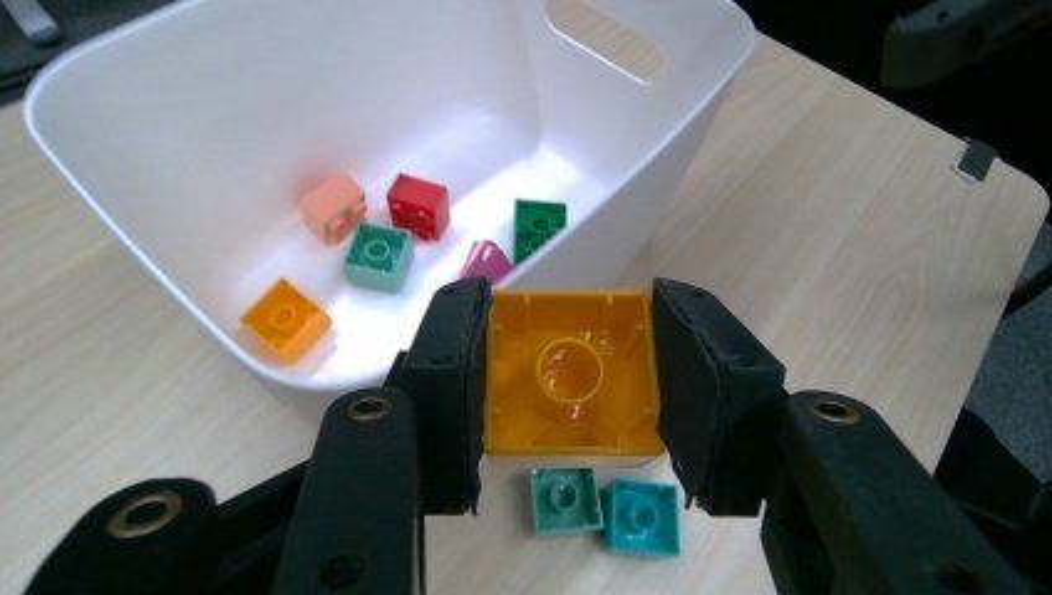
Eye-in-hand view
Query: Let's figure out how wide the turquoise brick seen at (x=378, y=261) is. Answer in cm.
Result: 3.5cm or so.
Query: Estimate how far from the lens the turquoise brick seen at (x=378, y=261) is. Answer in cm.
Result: I'd estimate 30.4cm.
